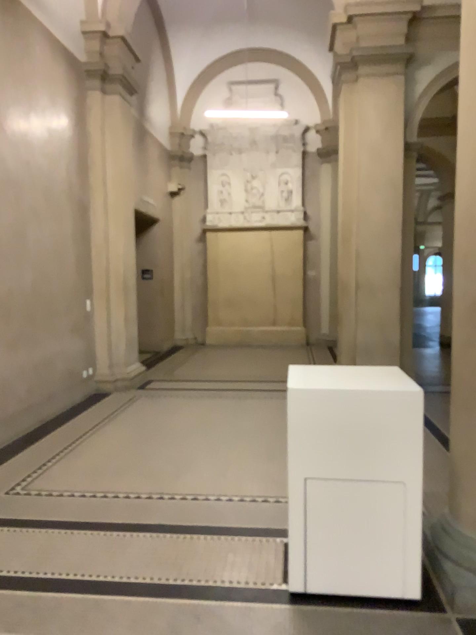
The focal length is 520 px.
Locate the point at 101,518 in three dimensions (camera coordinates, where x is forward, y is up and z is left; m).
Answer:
(3.24, -1.25, 0.85)

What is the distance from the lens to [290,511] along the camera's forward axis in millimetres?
2420

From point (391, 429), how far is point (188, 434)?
2879mm

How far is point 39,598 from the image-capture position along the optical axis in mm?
2441

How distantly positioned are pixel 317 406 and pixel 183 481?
1811 mm

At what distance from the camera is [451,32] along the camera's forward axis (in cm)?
263

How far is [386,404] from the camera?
2340mm

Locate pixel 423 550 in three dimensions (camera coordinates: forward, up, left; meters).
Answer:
(2.59, -1.16, -0.92)

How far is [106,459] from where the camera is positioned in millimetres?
4277

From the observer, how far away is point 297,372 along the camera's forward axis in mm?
2613

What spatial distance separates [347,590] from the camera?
2.42m

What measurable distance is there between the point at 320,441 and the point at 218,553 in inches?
37.9

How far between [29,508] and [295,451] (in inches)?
78.8

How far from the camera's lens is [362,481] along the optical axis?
2.38 m

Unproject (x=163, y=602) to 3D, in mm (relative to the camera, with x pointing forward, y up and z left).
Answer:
(2438, -1335, 351)

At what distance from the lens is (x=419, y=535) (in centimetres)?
238
